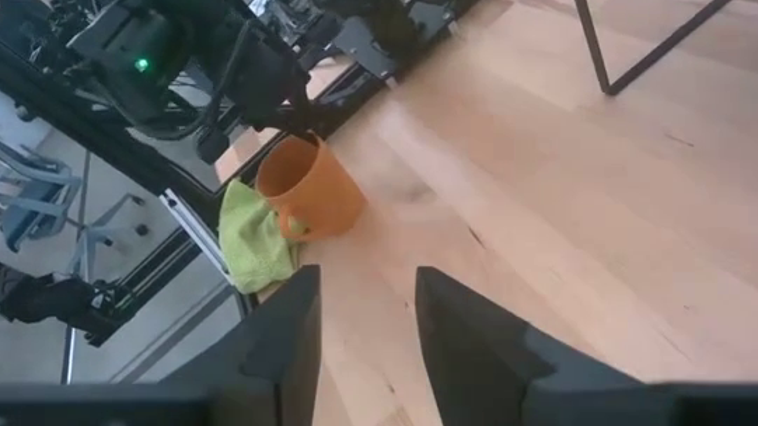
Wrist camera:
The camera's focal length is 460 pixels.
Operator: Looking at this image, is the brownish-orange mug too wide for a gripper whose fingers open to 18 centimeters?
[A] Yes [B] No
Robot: B
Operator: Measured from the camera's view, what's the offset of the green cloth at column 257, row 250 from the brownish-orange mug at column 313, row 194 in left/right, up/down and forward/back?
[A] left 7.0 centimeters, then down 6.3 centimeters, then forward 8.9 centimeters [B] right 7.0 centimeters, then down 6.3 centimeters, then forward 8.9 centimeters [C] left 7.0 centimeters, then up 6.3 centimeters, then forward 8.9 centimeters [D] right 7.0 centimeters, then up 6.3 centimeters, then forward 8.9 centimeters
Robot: A
